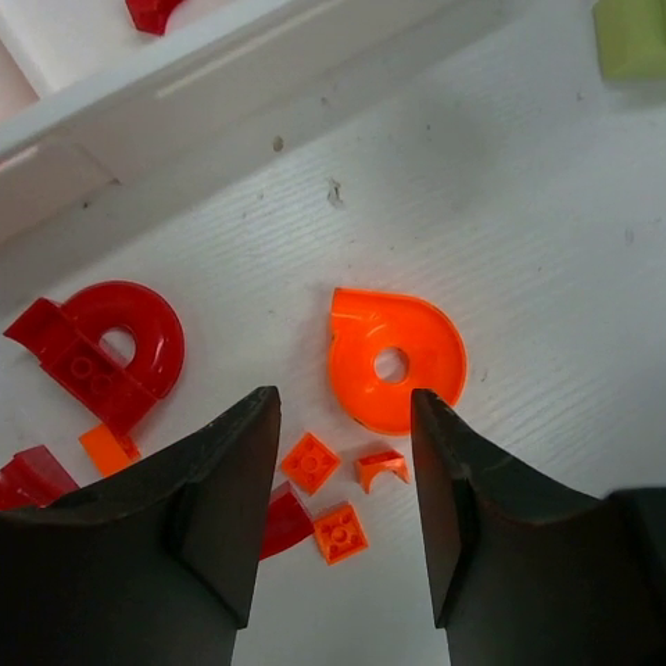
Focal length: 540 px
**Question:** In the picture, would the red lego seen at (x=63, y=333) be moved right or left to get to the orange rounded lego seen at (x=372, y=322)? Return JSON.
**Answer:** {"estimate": "right"}

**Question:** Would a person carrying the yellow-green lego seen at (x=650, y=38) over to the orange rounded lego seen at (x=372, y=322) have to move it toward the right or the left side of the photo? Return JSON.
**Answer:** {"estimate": "left"}

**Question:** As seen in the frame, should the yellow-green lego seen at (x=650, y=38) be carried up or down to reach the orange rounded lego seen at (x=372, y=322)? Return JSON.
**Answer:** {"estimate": "down"}

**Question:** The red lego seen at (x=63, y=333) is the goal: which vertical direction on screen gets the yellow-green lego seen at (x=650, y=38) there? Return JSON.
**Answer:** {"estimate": "down"}

